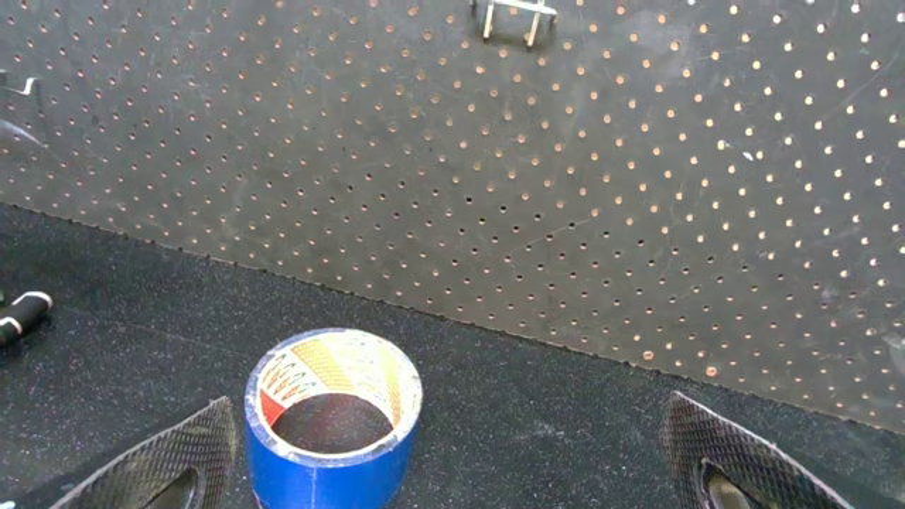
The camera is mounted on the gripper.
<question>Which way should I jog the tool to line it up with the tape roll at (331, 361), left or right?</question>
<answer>left</answer>
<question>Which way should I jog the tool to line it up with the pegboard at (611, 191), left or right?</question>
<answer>right</answer>
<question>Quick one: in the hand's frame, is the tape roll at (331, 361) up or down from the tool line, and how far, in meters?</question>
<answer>0.109 m down</answer>
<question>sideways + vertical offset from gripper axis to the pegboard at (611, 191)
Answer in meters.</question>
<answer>0.107 m right, 0.036 m down</answer>
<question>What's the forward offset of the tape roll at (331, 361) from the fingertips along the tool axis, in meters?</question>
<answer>0.138 m</answer>
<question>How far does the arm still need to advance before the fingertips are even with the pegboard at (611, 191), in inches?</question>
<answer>9.1 in</answer>
